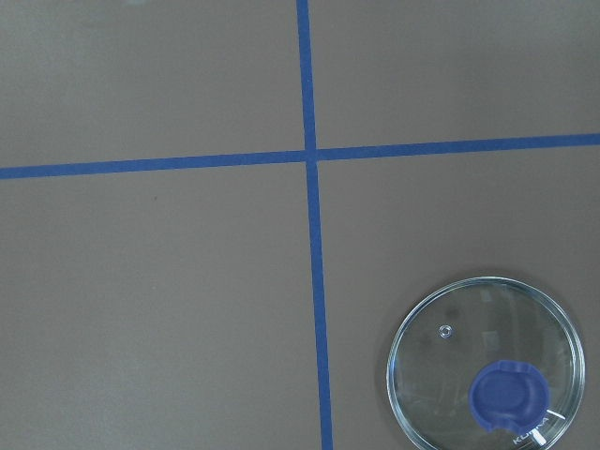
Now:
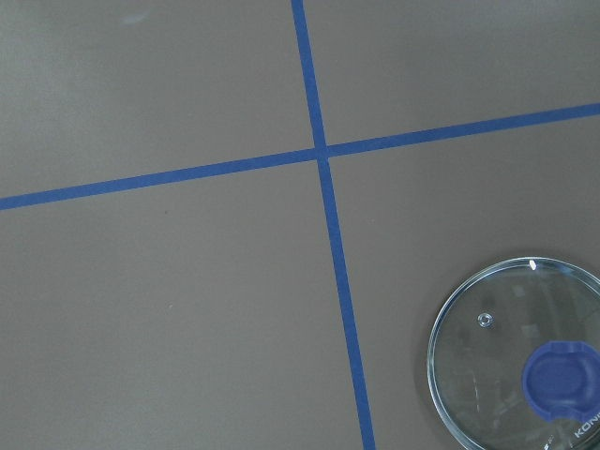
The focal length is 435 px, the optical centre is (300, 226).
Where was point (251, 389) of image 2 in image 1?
[223, 371]
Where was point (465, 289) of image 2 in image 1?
[431, 300]
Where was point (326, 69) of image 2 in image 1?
[324, 73]
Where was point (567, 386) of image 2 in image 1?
[510, 402]
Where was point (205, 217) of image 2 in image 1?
[193, 207]
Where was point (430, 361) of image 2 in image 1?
[391, 363]
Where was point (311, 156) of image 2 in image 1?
[301, 157]
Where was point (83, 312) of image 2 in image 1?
[70, 285]
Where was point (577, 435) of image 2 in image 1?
[515, 442]
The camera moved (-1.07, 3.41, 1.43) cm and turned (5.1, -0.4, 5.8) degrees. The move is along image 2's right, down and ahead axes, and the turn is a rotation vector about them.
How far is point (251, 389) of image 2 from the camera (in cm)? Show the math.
Same point in image 1: (223, 371)
Lens distortion: small
With the camera's turn undone = (223, 371) rotated by (-5.1, 0.4, -5.8) degrees = (241, 422)
Parallax in y = 422 − 389 = 33 px
Pixels from centre = 422 − 226 = 196 px
Depth = (focal length × move down − pixels from centre × move ahead) / parallax = (435 × 3.41 − 196 × 1.43) / 33 = (1483.35 − 280.28) / 33 = 1203.07 / 33 = 36.5 cm
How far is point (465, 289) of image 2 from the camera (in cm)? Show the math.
Same point in image 1: (431, 300)
Lens distortion: small
With the camera's turn undone = (431, 300) rotated by (-5.1, 0.4, -5.8) degrees = (446, 327)
Parallax in y = 327 − 289 = 38 px
Pixels from centre = 327 − 226 = 101 px
Depth = (focal length × move down − pixels from centre × move ahead) / parallax = (435 × 3.41 − 101 × 1.43) / 38 = (1483.35 − 144.43) / 38 = 1338.92 / 38 = 35.2 cm
